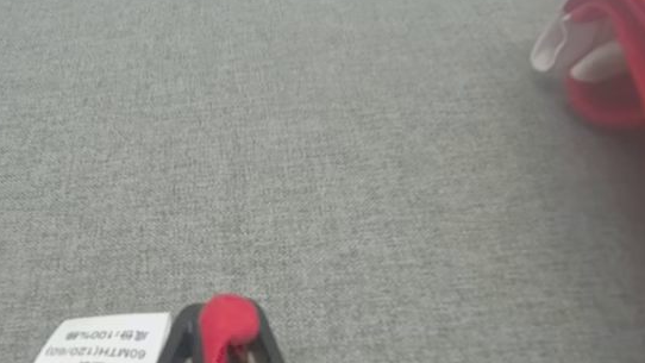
* **d(the point at (86, 193), the point at (58, 133)) (centimeters):** 2.8
* **sensor-to-point at (86, 193) distance (centimeters):** 14.5
* **the point at (249, 277) z distance from camera (centimeters):** 12.9
* **more distant of the point at (58, 133) / the point at (512, 312):** point at (58, 133)
* **front-most of the point at (11, 132), the point at (114, 17):** point at (11, 132)
* **the point at (298, 157) distance from viewpoint (centimeters):** 15.7
